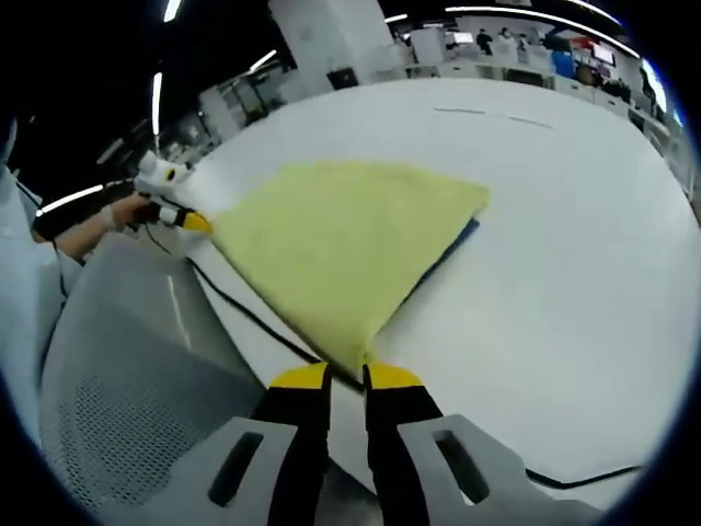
- pixel x=408, y=143 z-depth: 33 centimeters
- pixel x=183, y=132 z-depth: 390 centimeters
- pixel x=314, y=320 z-depth: 17 centimeters
- pixel x=267, y=137 z-depth: 77 centimeters
